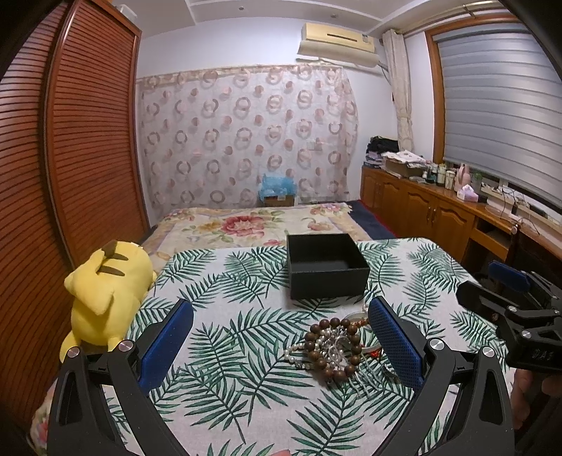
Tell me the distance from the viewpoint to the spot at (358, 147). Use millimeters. Its depth is about 2173 mm.
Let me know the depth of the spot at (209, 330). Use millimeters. Approximately 284 mm.
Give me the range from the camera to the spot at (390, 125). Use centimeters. 206.2 cm, roughly.
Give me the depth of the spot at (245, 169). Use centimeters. Approximately 212.5 cm.
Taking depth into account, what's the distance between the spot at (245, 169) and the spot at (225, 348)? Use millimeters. approx 2074 mm
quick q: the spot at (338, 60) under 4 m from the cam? Yes.
